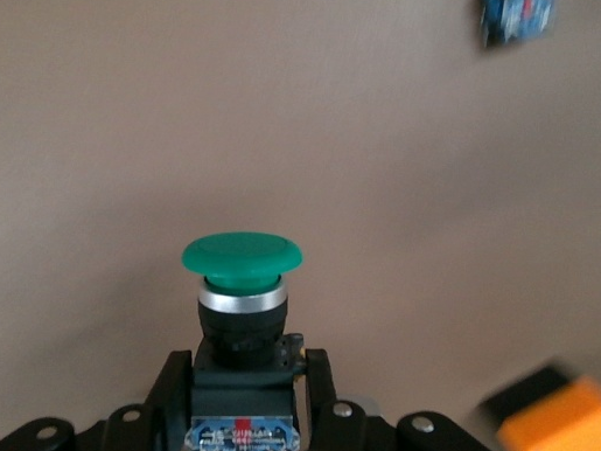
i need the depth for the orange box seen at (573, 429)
32.2 cm.
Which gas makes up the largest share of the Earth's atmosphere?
Nitrogen
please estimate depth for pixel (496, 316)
36.2 cm, roughly.
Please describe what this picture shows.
A black gripper is positioned around a push button with a green mushroom-shaped cap, above a plain beige surface with an orange and black object at the lower right and a partly visible blue object at the upper right.
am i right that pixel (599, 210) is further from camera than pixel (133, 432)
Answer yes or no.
Yes.
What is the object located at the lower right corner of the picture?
An orange and black block-like object
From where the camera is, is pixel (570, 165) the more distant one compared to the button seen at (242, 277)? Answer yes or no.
Yes.
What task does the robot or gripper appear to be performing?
Gripping or moving an object
